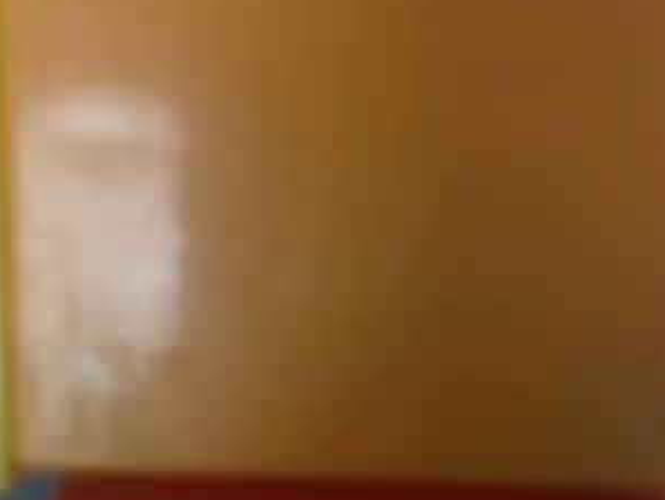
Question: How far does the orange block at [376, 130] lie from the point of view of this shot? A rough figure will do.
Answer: ~3 in.

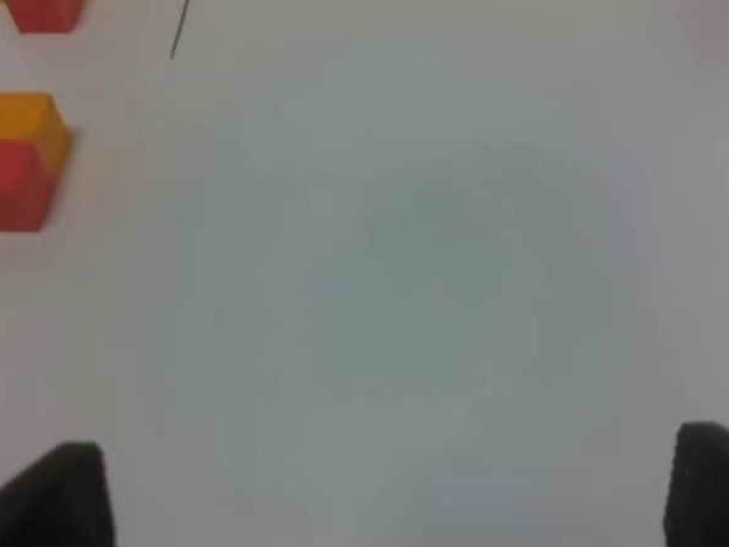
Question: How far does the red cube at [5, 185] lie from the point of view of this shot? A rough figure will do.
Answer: ~17 in.

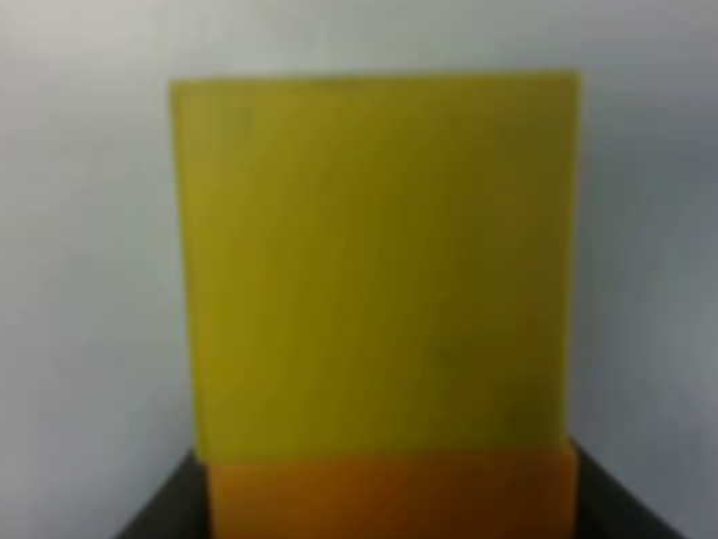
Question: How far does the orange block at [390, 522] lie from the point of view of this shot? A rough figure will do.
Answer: ~4 in.

